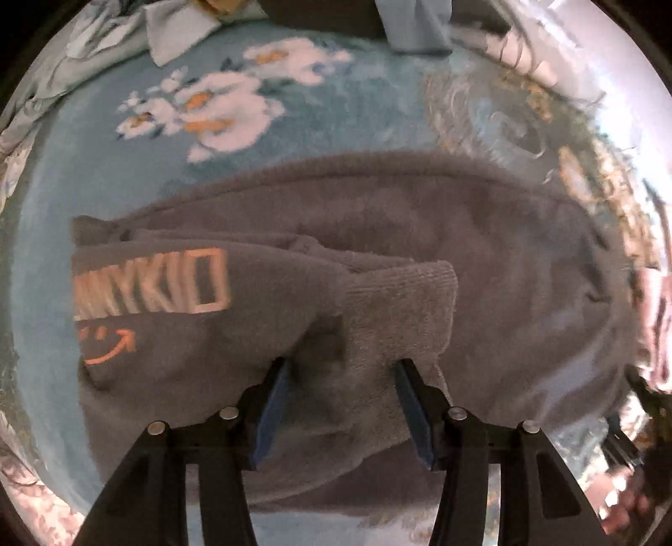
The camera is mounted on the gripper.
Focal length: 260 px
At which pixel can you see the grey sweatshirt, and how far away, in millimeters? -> (x=482, y=251), 152 millimetres
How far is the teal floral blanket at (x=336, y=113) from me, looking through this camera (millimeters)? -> 150 millimetres
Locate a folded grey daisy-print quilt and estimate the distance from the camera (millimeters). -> Not in frame
